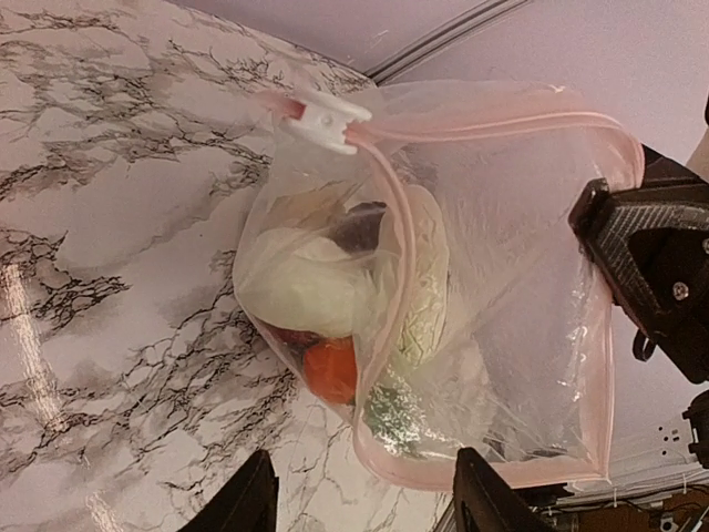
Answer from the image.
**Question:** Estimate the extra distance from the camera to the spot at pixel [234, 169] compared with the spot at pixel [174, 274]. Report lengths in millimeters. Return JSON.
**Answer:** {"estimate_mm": 78}

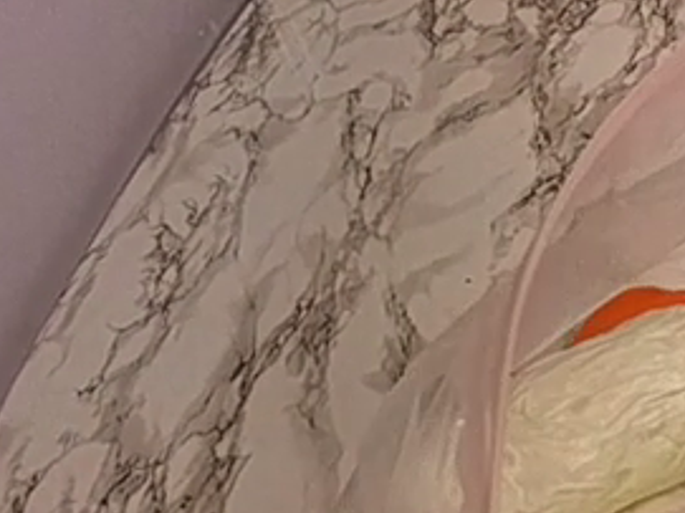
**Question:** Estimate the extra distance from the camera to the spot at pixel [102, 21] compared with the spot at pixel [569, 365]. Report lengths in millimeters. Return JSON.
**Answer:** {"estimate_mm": 459}

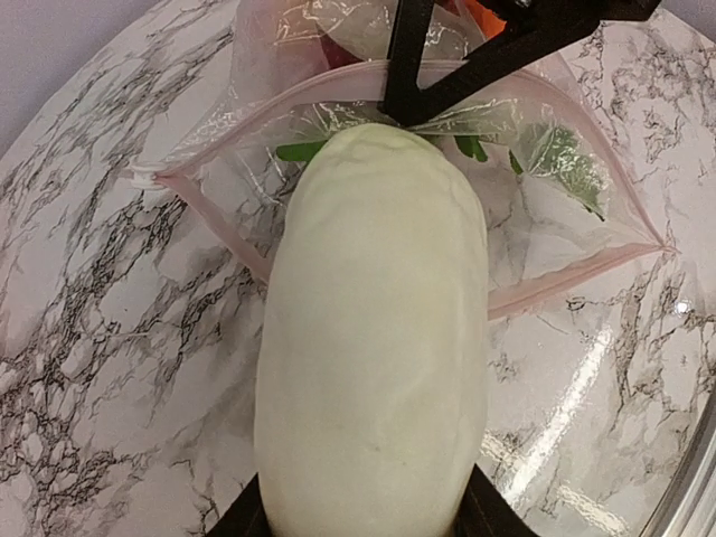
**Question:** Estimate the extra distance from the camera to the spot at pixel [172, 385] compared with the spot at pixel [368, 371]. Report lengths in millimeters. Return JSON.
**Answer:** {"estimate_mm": 141}

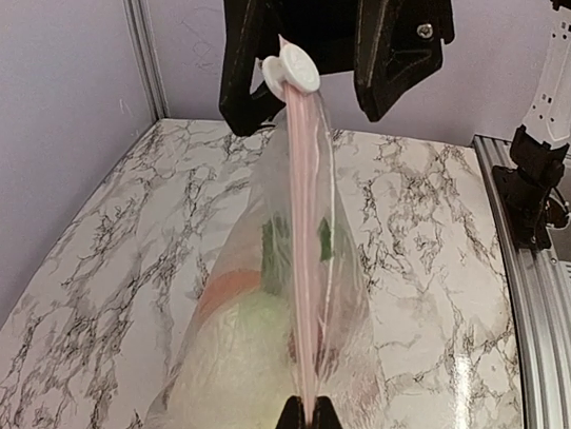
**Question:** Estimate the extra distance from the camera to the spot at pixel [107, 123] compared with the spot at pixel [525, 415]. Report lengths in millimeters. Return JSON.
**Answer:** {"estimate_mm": 363}

